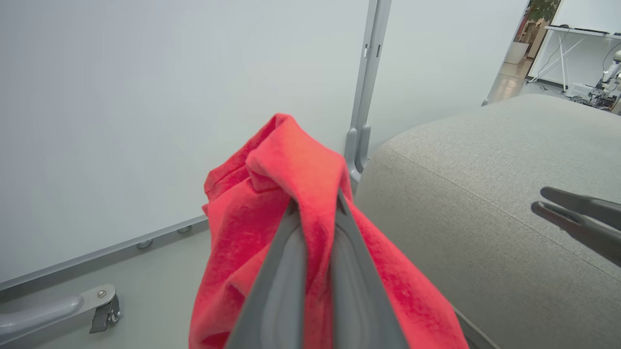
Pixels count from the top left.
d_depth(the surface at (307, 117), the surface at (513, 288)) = 33.1cm.
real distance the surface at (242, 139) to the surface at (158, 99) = 19.8cm.
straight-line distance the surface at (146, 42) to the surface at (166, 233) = 45.1cm.
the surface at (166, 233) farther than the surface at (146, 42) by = 21.0cm.
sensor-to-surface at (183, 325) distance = 47.4cm.
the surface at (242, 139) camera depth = 58.7cm.
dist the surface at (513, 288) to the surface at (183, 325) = 60.5cm.
